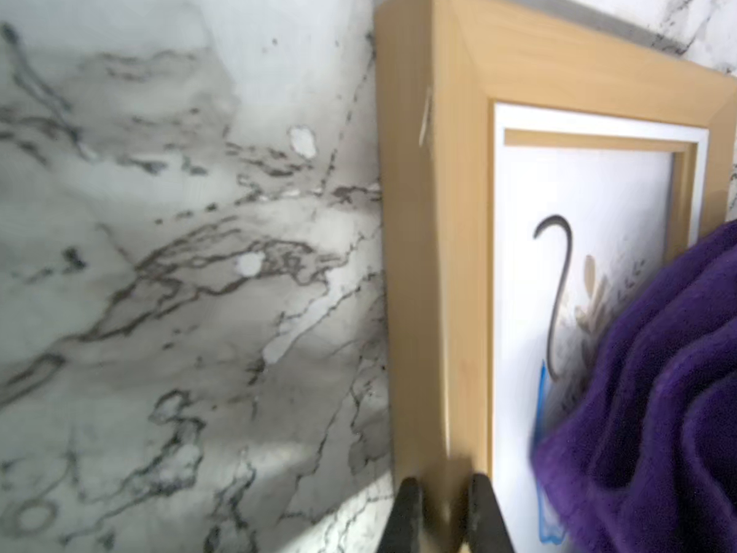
[request] the depth at the point at (401, 0)?
[a] 4 cm
[b] 7 cm
[reply] b
[request] Estimate how far from the lens the point at (715, 226) is.
[a] 10 cm
[b] 23 cm
[c] 15 cm
[reply] c
[request] From this vantage point, how far off is the point at (140, 426)?
[a] 8 cm
[b] 5 cm
[c] 3 cm
[d] 2 cm
[reply] a
[request] what depth is the point at (219, 44) at
[a] 7 cm
[b] 3 cm
[reply] a
